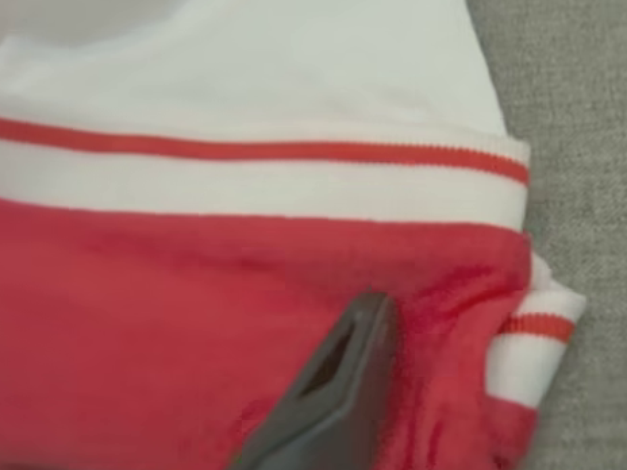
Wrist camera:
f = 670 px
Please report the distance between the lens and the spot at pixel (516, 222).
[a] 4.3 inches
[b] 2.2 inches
[a]
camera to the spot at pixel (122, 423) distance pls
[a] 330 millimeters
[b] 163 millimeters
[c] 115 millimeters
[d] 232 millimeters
[c]
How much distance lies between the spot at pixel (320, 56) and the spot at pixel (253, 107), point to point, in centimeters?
1.8 centimeters.
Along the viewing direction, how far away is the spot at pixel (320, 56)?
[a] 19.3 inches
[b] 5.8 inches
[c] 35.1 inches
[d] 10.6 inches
[b]
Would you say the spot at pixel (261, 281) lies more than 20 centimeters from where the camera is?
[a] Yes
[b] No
[b]
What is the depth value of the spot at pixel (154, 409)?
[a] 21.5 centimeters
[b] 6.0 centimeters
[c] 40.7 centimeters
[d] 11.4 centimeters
[d]
